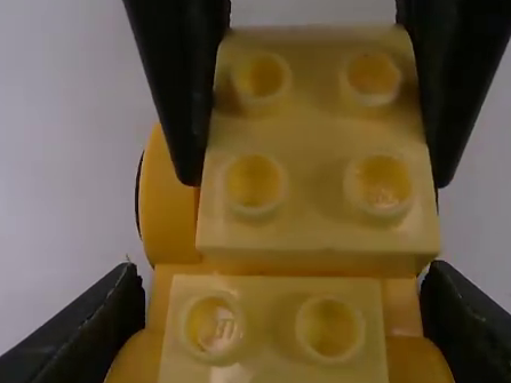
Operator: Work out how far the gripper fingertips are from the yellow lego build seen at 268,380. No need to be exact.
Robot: 0.04 metres
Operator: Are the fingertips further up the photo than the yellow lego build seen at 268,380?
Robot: yes
